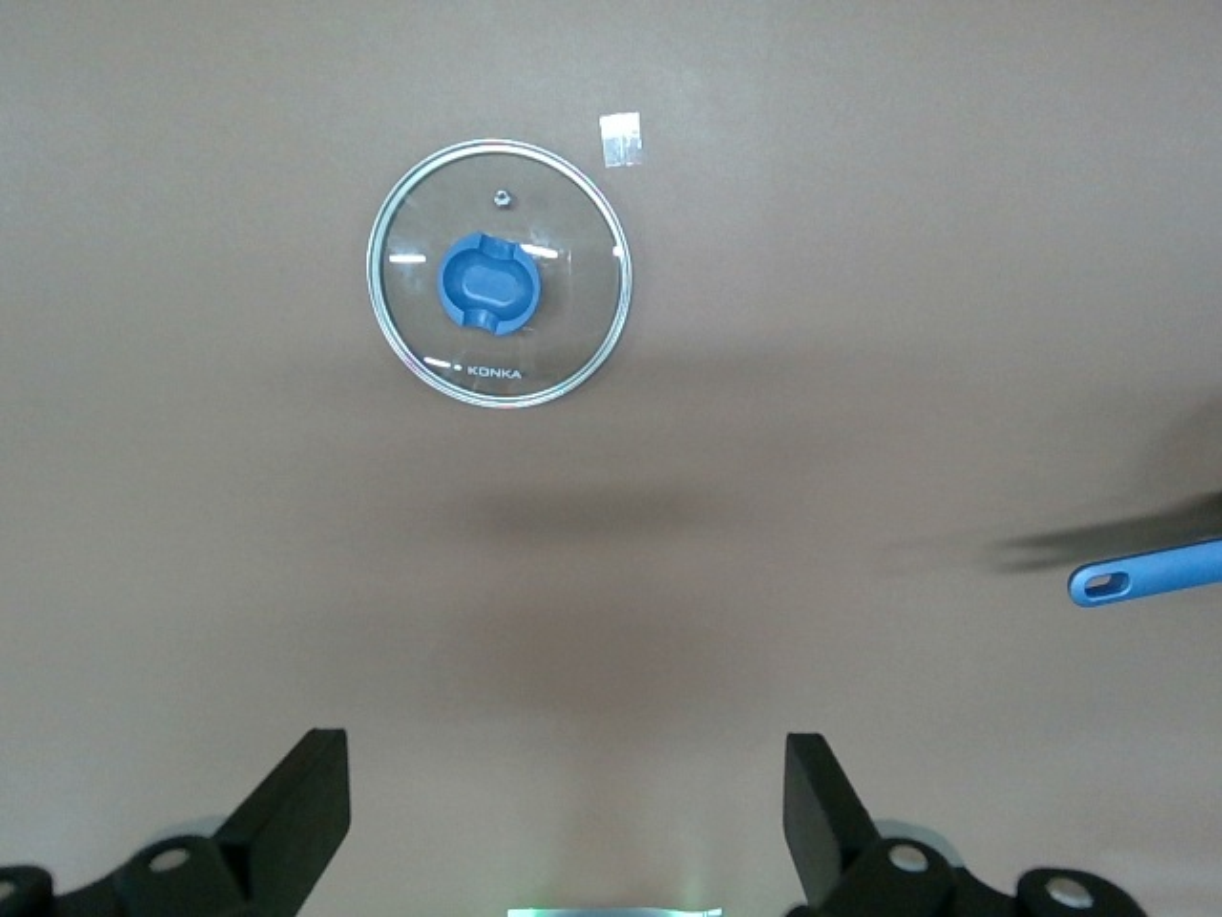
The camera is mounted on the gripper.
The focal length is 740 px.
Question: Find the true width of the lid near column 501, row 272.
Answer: Around 16.9 centimetres

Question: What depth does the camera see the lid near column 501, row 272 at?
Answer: Around 44.7 centimetres

